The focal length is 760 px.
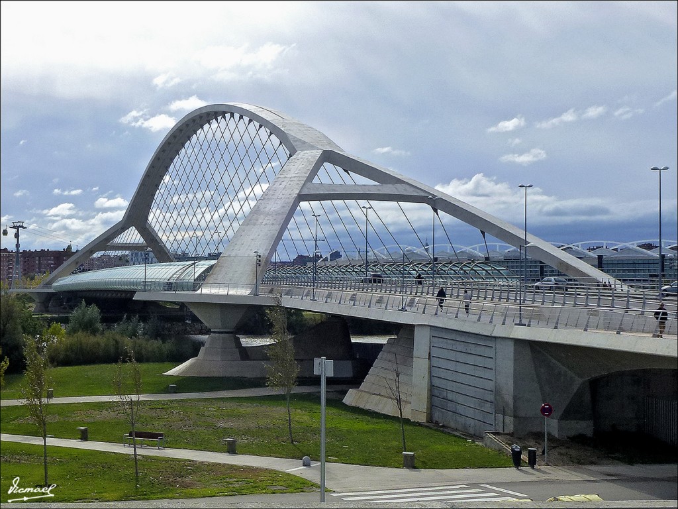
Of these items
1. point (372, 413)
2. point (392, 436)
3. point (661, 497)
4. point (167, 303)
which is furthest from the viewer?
point (167, 303)

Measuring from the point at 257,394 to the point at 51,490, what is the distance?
2684 centimetres

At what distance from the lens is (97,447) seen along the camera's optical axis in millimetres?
24984

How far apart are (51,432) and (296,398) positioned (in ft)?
51.4

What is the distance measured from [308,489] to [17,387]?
8159 mm

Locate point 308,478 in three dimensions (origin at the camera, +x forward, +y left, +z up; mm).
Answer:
(21703, 879, -6382)

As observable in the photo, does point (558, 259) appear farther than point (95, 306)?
No

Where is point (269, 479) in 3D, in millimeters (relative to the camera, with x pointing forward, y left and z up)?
(21109, 1940, -6244)

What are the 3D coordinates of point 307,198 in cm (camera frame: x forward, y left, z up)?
(6222, 257, 458)

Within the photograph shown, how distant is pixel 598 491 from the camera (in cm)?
2023

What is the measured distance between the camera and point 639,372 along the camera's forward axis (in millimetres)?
27281

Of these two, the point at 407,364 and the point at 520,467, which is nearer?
the point at 520,467

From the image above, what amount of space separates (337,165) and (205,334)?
67.8ft

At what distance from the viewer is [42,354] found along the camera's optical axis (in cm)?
1975

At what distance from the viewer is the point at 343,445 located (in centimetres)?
2664

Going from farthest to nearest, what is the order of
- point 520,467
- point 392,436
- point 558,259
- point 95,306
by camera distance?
1. point 95,306
2. point 558,259
3. point 392,436
4. point 520,467

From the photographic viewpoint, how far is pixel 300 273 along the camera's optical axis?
230ft

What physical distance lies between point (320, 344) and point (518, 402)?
30227 mm

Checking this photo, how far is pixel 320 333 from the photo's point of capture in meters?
56.5

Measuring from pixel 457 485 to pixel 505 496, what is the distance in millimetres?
1843

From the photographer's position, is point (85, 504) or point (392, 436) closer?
point (85, 504)

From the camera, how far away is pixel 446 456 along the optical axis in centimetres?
2498

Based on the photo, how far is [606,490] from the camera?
2044 cm
